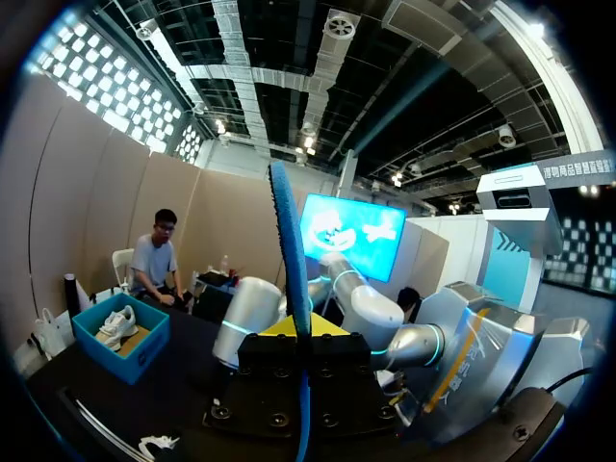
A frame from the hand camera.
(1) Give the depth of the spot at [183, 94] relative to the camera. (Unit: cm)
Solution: 419.1
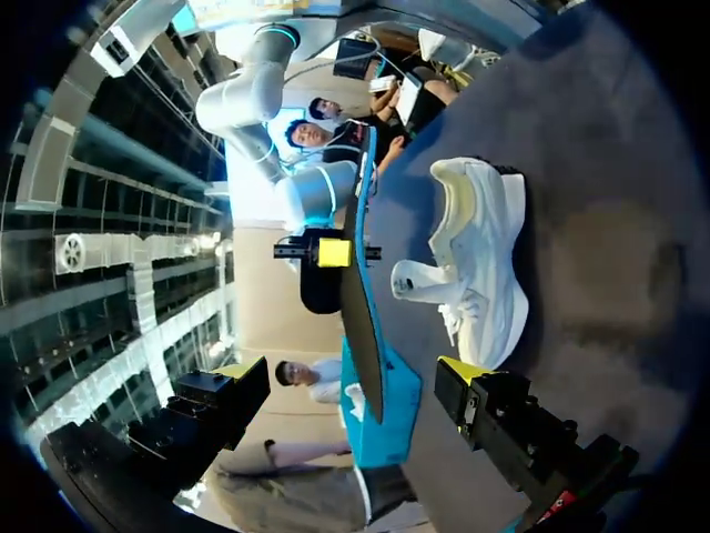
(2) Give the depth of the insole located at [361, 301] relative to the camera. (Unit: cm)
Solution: 17.2
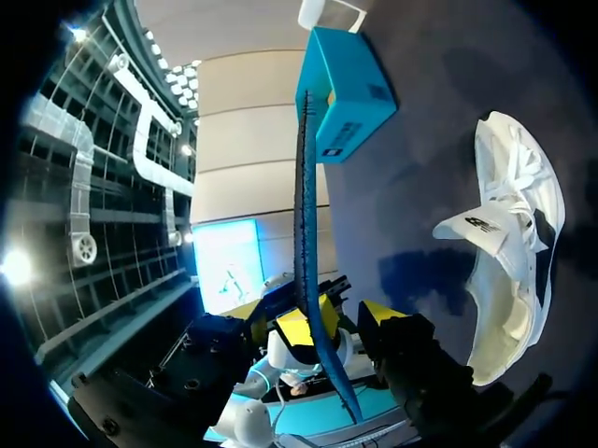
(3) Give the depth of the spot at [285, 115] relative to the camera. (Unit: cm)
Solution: 213.9
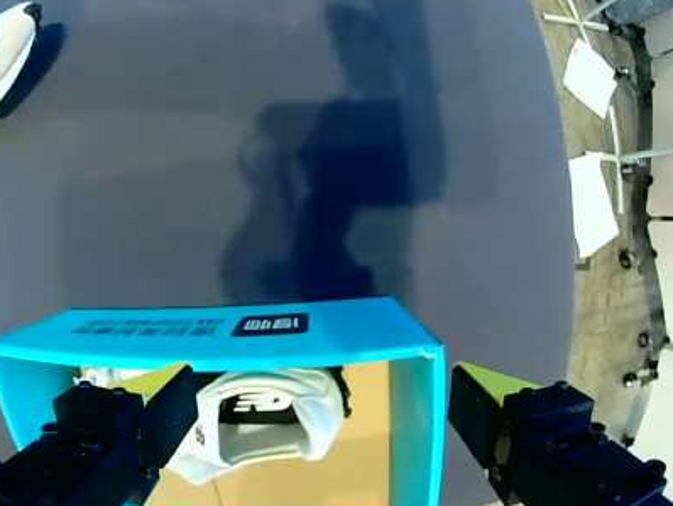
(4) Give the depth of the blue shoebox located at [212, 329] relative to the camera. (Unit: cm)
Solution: 26.2
